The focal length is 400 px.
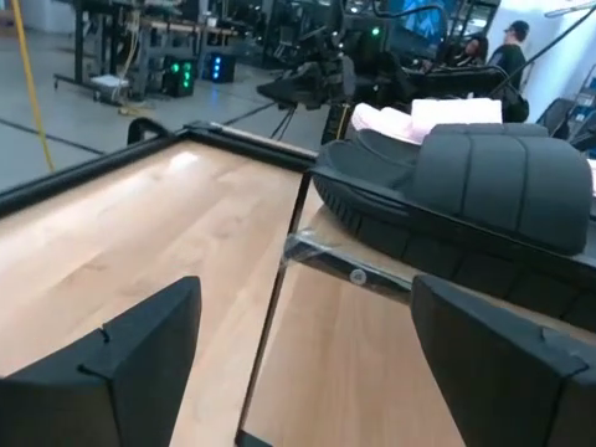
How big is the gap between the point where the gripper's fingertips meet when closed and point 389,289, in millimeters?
81

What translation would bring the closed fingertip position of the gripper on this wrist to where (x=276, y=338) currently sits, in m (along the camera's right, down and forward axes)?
(-0.022, 0.077, 0.227)

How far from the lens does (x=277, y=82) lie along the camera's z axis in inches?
23.18

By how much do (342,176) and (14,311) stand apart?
0.898ft

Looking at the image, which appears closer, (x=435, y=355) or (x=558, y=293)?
(x=435, y=355)

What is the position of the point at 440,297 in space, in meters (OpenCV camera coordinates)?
(0.033, 0.017, 0.094)

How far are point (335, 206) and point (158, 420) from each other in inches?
5.59

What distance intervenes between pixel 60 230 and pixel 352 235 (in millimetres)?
341

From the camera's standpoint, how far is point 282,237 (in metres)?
0.502

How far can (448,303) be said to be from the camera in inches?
3.57

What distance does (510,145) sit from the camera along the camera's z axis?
0.182m

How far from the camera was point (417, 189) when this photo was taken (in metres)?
0.178

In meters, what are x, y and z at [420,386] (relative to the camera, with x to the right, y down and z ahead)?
(0.098, 0.132, 0.328)

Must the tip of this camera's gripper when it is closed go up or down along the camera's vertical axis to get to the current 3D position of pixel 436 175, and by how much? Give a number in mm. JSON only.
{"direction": "up", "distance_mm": 41}

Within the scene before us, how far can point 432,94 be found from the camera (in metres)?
0.719

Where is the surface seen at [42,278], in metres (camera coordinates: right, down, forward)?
(-0.220, 0.048, 0.331)

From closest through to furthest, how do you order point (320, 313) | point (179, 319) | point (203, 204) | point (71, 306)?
point (179, 319)
point (71, 306)
point (320, 313)
point (203, 204)

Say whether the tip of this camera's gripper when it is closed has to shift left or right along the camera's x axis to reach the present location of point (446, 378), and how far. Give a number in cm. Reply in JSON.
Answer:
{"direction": "right", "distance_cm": 3.0}

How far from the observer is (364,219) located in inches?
7.48

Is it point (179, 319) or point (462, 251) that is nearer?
point (179, 319)

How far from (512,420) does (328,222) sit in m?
0.137

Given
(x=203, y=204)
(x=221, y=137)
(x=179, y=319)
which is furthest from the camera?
(x=221, y=137)

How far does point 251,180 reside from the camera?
2.154 ft

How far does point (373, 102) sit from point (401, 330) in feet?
1.419

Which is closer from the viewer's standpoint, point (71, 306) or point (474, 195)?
point (474, 195)

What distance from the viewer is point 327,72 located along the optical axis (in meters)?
0.575

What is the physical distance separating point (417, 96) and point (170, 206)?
0.468m
